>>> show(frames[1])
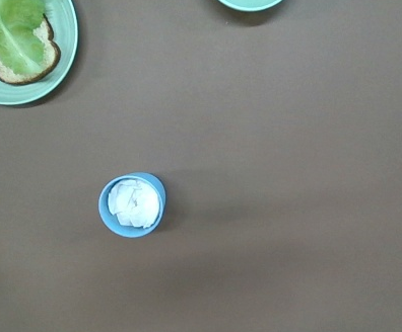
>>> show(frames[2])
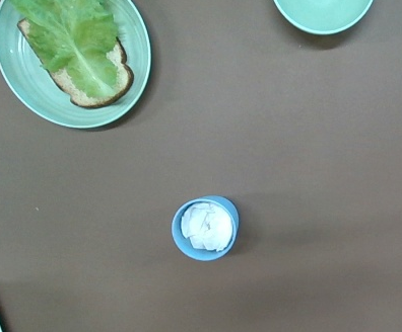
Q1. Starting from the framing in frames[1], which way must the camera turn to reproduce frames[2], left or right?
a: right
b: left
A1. b

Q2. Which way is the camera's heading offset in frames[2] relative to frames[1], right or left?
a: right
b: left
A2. b

